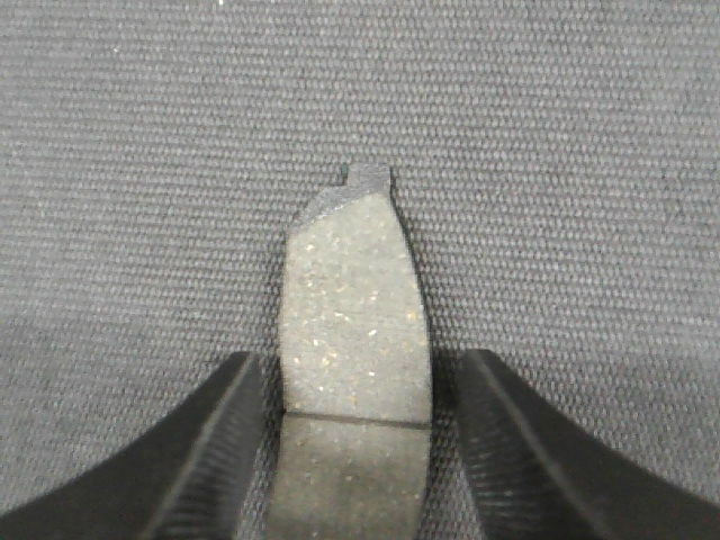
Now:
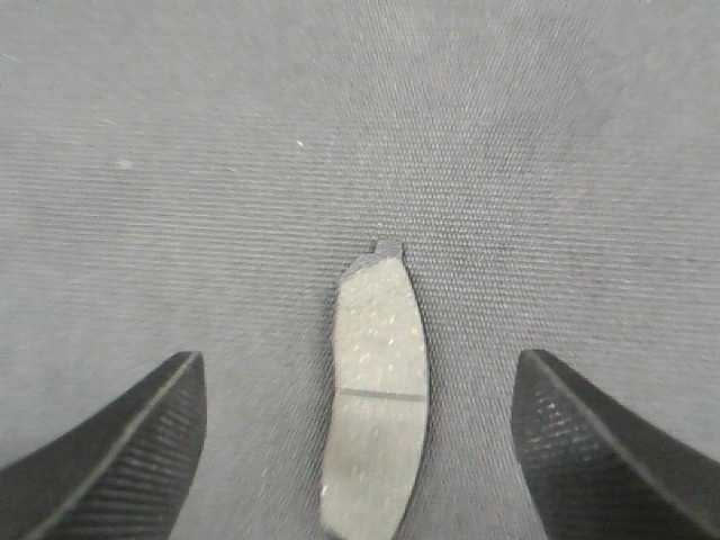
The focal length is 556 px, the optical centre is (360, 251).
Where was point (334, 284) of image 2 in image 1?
[282, 235]
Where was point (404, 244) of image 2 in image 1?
[393, 170]
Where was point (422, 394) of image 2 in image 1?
[423, 418]
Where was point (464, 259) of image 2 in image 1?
[490, 192]
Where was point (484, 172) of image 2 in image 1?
[525, 46]
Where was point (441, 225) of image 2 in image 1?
[454, 137]
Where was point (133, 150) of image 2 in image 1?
out of view
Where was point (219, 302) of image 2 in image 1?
[104, 264]
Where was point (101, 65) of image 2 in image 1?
out of view
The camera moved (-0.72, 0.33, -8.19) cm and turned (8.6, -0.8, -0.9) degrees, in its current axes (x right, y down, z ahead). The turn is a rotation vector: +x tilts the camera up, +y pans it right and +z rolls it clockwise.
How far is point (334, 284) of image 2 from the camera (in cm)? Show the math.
Match in image 1: (282, 235)
Lens distortion: small
With the camera's turn undone = (282, 235) rotated by (-8.6, 0.8, 0.9) degrees = (289, 318)
Parallax in x = 289 - 334 = -45 px
Pixels from centre = 289 - 360 = -71 px
Depth = (focal length * move right - pixels from centre * move ahead) / parallax = (556 * (-0.72) - (-71) * (-8.19)) / (-45) = (-400.32 - 581.49) / (-45) = -981.81 / (-45) = 21.8 cm
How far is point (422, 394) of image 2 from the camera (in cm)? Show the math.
Match in image 1: (423, 418)
Lens distortion: small
With the camera's turn undone = (423, 418) rotated by (-8.6, 0.8, 0.9) degrees = (431, 516)
Parallax in y = 516 - 394 = 122 px
Pixels from centre = 516 - 251 = 265 px
Depth = (focal length * move down - pixels from centre * move ahead) / parallax = (556 * 0.33 - 265 * (-8.19)) / 122 = (183.48 - (-2170.35)) / 122 = 2353.83 / 122 = 19.3 cm
